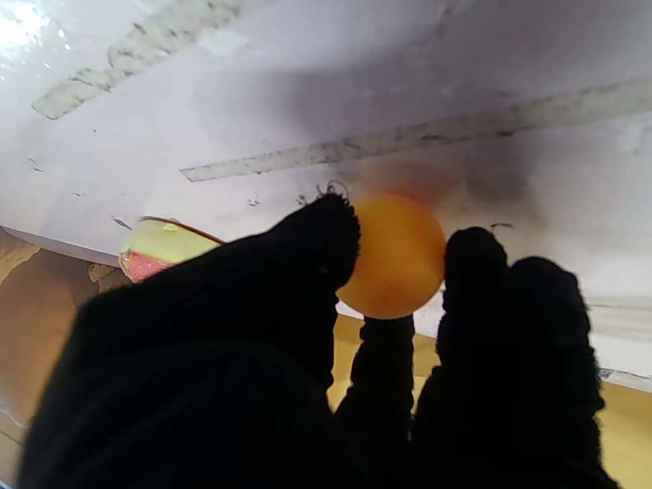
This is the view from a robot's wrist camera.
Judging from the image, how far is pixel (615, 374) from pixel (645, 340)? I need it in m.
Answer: They're about 0.094 m apart.
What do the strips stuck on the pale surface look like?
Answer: They are greyish, worn-looking strips with dark specks and smudges along them.
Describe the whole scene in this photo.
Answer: Black, fabric-covered fingers hold a smooth orange ball in front of a pale, glossy surface marked with worn strips. A yellowish-green and pink object sits partly hidden to the left. Tan and brown areas show along the lower edges of the picture.
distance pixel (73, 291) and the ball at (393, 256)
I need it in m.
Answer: About 0.580 m.
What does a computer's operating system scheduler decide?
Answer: It decides which process or thread runs on the processor and when.
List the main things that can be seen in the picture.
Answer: Black gripper fingers, orange ball, pale surface, worn strips, yellow-green and pink object
